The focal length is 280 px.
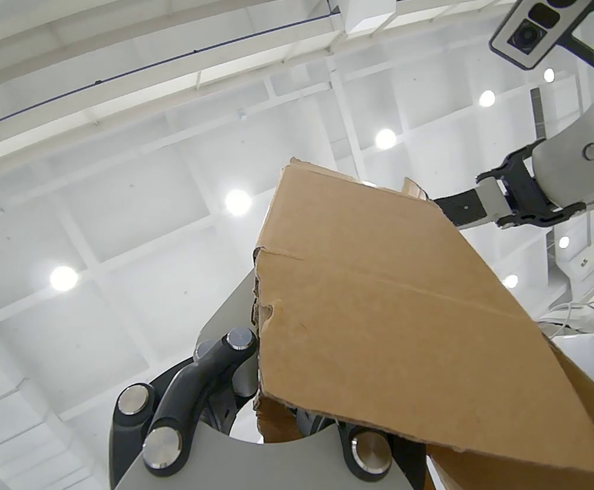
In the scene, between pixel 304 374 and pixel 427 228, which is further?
pixel 427 228

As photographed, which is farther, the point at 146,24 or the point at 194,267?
the point at 194,267

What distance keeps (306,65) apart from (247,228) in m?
2.234

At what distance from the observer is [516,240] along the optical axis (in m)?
4.495

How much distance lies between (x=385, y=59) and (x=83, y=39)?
345.6cm

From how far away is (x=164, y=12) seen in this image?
115.15 inches

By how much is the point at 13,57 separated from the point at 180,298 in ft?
10.601

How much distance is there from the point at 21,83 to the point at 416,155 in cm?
464.4

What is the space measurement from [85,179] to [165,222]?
1.068 meters

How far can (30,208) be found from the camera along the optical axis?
3250mm

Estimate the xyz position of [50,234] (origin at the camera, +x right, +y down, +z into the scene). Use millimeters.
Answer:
(-3219, -129, 3381)

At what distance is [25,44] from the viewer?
7.931 ft

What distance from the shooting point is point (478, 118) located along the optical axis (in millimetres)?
4068

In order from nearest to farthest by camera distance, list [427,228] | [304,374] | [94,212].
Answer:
[304,374] < [427,228] < [94,212]

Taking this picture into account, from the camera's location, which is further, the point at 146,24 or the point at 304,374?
the point at 146,24

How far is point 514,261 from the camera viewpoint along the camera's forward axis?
15.102 ft

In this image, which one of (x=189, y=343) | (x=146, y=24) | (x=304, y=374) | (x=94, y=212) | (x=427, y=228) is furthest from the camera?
(x=189, y=343)

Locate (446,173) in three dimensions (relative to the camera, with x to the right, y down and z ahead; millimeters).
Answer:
(2042, -983, 4116)

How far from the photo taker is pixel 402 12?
11.006ft

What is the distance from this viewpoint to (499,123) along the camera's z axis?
4.147 metres

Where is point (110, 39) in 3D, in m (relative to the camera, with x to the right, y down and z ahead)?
(-1.966, -2.163, 2.816)

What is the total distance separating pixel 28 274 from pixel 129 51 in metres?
3.072

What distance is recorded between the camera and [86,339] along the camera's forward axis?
150.21 inches
